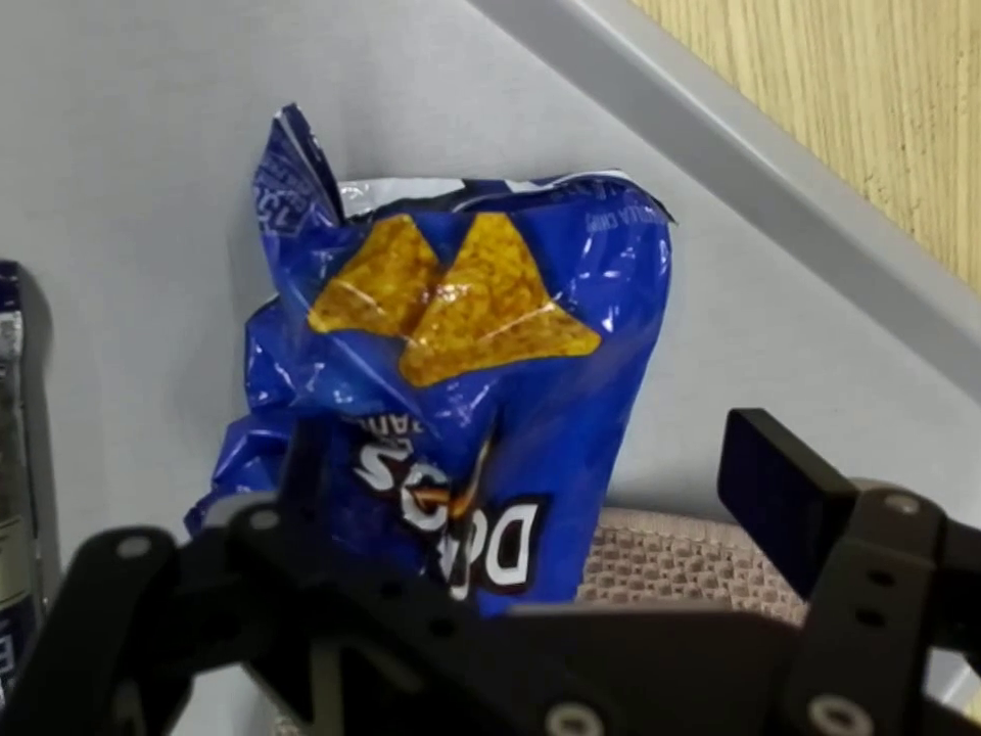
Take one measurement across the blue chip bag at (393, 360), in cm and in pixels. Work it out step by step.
Physical size ≈ 9.6 cm
Edges: (246, 330), (629, 409)
Size in the image = sqrt((629 - 246)^2 + (409 - 330)^2) = 391 px
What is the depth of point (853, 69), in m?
0.23
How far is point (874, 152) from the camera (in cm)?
23.1
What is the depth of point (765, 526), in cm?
14.1
